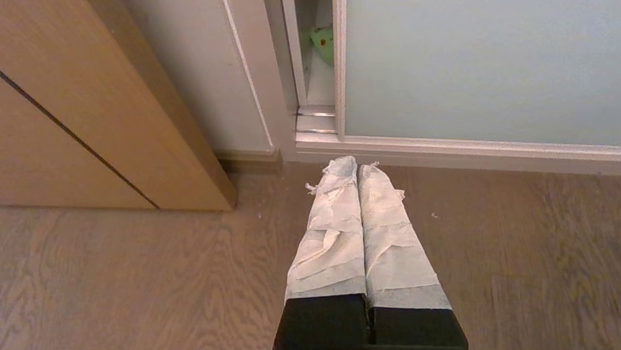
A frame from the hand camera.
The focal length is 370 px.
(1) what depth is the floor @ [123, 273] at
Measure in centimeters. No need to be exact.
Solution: It's roughly 73 centimeters from the lens.
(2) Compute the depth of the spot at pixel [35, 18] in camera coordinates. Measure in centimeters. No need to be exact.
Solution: 35 centimeters.
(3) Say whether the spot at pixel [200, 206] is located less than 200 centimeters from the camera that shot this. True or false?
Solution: true
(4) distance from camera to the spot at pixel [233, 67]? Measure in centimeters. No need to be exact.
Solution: Around 56 centimeters.
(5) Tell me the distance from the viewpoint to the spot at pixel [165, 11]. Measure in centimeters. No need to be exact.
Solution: It's 48 centimeters away.
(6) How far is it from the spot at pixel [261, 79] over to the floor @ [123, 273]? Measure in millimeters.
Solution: Looks like 472 millimeters.
